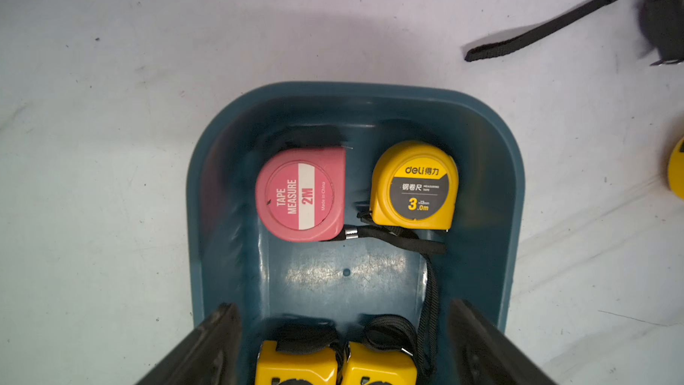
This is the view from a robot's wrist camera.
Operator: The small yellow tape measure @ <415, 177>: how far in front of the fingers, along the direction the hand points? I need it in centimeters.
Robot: About 7.5 centimeters, forward only.
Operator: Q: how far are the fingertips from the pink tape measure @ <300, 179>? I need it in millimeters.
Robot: The pink tape measure @ <300, 179> is 75 millimeters away.
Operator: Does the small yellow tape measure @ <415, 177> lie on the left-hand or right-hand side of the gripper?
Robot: Right.
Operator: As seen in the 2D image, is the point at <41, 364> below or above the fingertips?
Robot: In the 2D image, the point at <41, 364> is below the fingertips.
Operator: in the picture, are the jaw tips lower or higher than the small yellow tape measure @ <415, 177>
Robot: In the picture, the jaw tips appear lower than the small yellow tape measure @ <415, 177>.
